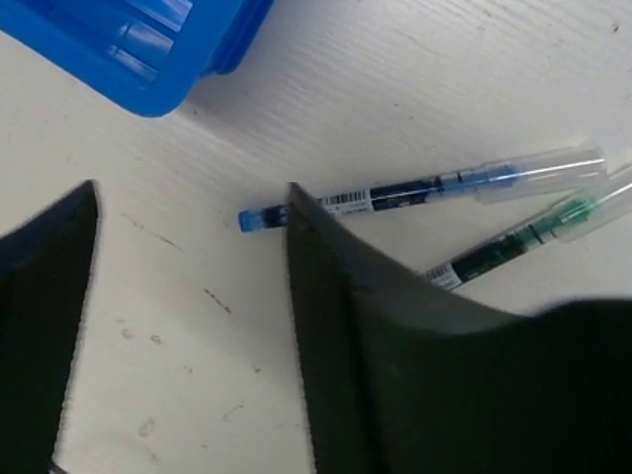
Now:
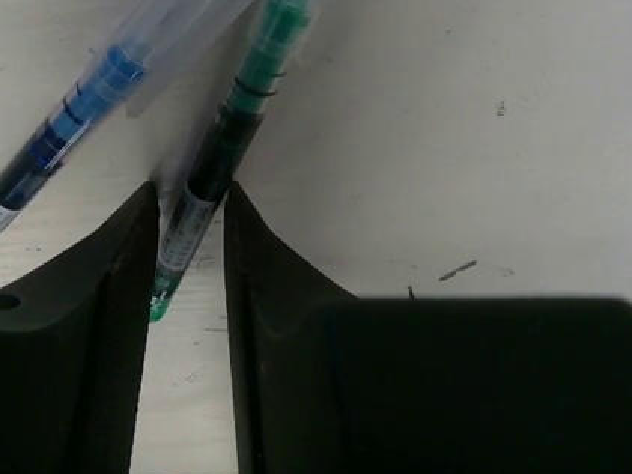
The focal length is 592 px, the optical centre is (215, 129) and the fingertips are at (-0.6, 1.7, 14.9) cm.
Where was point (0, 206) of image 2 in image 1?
[369, 198]
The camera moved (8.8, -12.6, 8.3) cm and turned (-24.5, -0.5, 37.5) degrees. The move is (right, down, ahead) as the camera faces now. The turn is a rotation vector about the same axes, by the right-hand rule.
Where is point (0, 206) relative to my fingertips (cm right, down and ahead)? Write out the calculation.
In image 1: (369, 198)
Lens distortion: small
Corrected for the turn = (369, 198) rotated by (24.5, 0.5, -37.5) degrees = (312, -166)
Parallax in y = -166 - 206 = -372 px
Pixels from centre = -166 - 129 = -295 px
Depth = (focal length · move down - pixels from centre · move ahead) / parallax = (592 · (-12.6) - (-295) · 8.3) / (-372) = (-7459.2 - (-2448.5)) / (-372) = -5010.7 / (-372) = 13.5 cm
Right of the camera = (x - centre x) · depth / focal length = (0 - 215) · 13.5 / 592 = -4.9 cm
Down from the camera = (y - centre y) · depth / focal length = (206 - 129) · 13.5 / 592 = 1.8 cm
Offset = (right, down, depth) - fingertips = (-4.9, 1.8, 13.5) - (-0.6, 1.7, 14.9) = (-4.3, 0.1, -1.4) cm
Would the fingertips close on that exact spot? maybe
